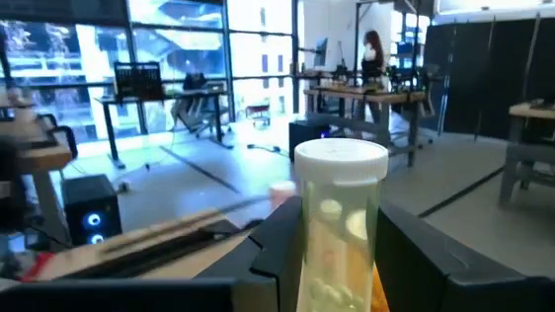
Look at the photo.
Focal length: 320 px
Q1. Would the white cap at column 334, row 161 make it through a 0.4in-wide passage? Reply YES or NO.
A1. NO

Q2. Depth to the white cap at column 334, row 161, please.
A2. It's roughly 3.4in from the lens.

